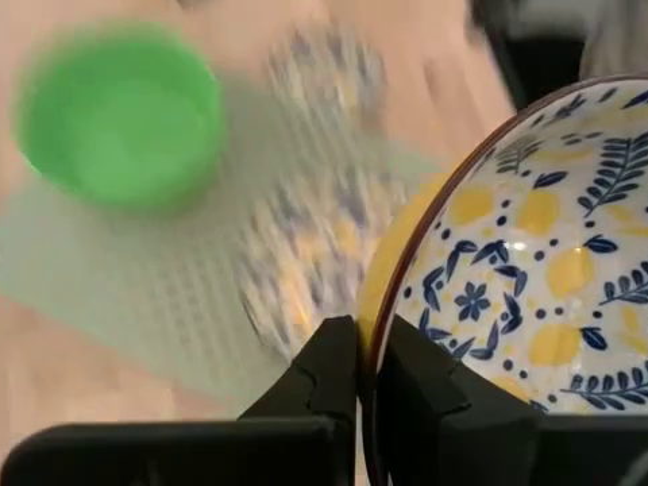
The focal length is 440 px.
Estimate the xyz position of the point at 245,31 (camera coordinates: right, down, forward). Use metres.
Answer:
(-0.066, -0.177, 0.364)

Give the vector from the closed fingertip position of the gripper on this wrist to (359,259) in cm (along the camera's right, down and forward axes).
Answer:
(1.7, -0.8, 19.3)

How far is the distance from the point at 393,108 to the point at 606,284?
0.784 ft

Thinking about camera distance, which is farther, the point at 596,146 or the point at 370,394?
the point at 596,146

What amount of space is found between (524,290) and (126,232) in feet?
0.822

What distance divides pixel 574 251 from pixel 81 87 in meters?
0.304

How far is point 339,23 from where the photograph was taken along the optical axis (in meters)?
0.375

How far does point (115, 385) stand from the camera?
265 millimetres

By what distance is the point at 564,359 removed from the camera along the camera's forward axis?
150 mm

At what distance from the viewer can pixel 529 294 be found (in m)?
0.149

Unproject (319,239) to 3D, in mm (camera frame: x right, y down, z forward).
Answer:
(-4, -2, 306)

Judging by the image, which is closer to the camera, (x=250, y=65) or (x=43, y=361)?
(x=43, y=361)

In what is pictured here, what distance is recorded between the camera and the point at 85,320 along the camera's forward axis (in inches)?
10.78

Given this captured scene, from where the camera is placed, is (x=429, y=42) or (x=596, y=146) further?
(x=429, y=42)

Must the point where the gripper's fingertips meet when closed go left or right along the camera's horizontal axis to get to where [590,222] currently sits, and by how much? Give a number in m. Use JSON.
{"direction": "right", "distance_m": 0.081}

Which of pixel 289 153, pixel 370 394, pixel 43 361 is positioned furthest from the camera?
pixel 289 153

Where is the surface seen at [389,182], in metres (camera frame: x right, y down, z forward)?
(0.049, -0.045, 0.329)

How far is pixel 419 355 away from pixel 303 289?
0.715 feet

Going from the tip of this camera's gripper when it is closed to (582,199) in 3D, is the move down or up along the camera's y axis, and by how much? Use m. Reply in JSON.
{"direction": "up", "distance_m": 0.034}

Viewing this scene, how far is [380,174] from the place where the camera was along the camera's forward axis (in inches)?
13.02

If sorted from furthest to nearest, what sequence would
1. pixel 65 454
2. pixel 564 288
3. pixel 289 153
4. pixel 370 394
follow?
pixel 289 153, pixel 564 288, pixel 370 394, pixel 65 454

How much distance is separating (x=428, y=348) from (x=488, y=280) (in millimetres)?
73

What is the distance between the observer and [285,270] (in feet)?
0.970

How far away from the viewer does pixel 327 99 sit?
34.8cm

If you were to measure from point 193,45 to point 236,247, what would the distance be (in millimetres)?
181

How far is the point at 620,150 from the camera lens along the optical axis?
0.425ft

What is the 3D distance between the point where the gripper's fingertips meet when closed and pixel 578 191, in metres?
0.088
